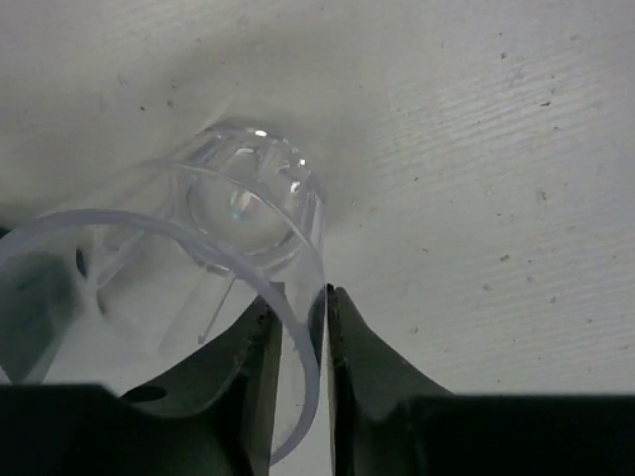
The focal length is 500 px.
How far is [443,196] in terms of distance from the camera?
19.3 centimetres

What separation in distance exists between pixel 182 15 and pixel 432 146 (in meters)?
0.10

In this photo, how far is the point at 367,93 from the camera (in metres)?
0.18

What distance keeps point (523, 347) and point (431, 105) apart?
121 millimetres

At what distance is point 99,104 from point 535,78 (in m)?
0.16

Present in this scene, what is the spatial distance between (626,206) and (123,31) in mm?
200

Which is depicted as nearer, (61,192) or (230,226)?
(230,226)

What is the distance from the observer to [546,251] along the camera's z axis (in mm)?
202

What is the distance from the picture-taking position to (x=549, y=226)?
0.646 feet

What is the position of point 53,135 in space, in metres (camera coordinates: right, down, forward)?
(-0.101, -0.040, 0.191)

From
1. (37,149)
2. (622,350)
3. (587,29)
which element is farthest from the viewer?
(622,350)

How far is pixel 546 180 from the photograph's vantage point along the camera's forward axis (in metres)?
0.19

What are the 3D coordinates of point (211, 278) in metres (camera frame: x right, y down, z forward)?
(-0.043, 0.017, 0.203)

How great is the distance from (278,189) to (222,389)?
0.378 feet

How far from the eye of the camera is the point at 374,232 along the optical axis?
0.20m

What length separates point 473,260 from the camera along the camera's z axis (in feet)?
0.68

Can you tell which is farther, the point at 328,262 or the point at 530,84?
the point at 328,262

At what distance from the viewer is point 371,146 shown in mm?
186

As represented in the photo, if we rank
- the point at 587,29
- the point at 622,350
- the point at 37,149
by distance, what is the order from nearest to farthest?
the point at 587,29, the point at 37,149, the point at 622,350

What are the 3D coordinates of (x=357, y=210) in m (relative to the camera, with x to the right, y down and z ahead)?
(0.016, -0.011, 0.198)

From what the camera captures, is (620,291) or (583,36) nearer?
(583,36)

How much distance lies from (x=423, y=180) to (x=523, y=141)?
4.0 cm

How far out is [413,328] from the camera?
0.22m
